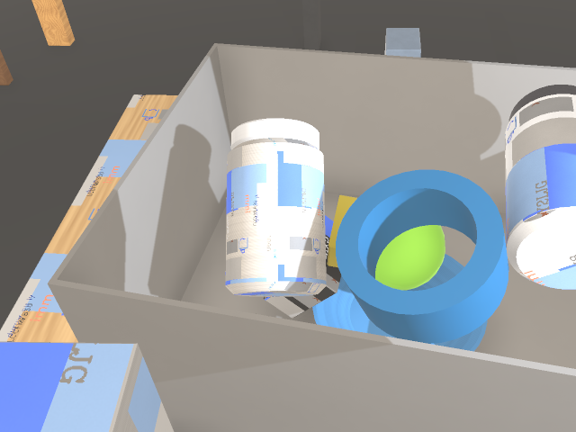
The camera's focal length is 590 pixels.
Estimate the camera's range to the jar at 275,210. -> around 0.412 meters
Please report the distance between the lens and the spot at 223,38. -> around 2.842 meters
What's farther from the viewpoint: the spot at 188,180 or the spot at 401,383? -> the spot at 188,180
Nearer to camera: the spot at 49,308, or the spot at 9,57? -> the spot at 49,308
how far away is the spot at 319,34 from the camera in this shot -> around 2.643 meters
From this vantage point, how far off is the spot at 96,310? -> around 0.357 meters
